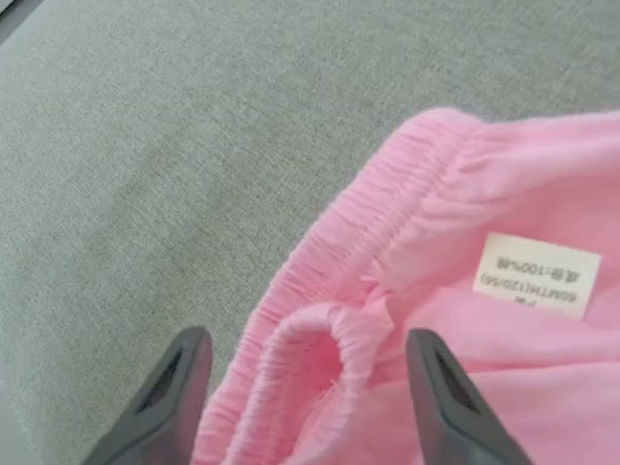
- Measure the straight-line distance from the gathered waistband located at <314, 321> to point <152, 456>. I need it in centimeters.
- approximately 5.4 cm
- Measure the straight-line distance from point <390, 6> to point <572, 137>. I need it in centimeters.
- approximately 12.6 cm
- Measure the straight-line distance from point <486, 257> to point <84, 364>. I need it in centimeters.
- approximately 16.9 cm
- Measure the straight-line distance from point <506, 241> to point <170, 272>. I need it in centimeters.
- approximately 13.2 cm
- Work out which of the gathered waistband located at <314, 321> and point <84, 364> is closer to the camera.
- the gathered waistband located at <314, 321>
